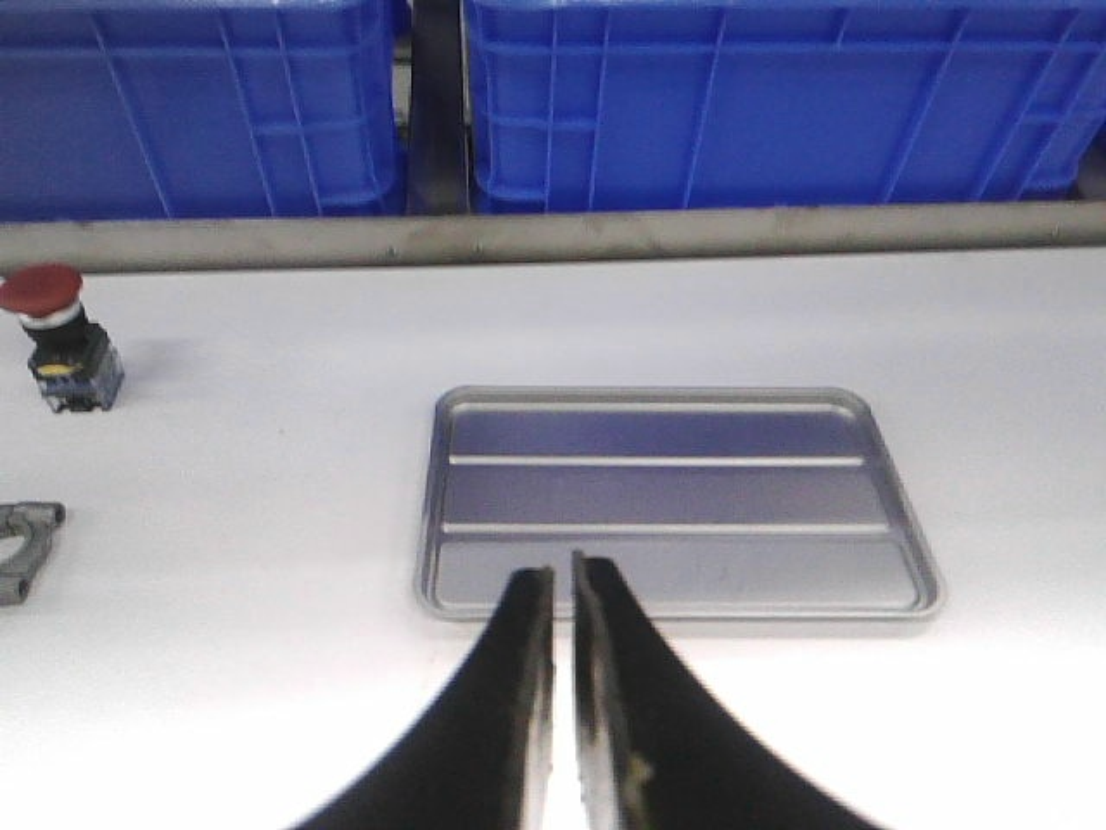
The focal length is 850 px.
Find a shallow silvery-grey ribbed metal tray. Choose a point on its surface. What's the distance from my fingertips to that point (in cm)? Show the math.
Where the fingertips would meet: pixel (569, 629), depth ≈ 11.7 cm
Shallow silvery-grey ribbed metal tray: pixel (738, 502), depth ≈ 42.4 cm
Forward = object depth − fingertip depth = 42.4 − 11.7 = 30.7 cm
Right of the fingertips ≈ 9.2 cm
Down from the fingertips ≈ 2.1 cm
Straight-line distance = √(forward² + right² + down²) = √(30.7² + 9.2² + 2.1²) = 32.1 cm
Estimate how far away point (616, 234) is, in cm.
57.1
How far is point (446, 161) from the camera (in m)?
0.588
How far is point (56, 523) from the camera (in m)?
0.403
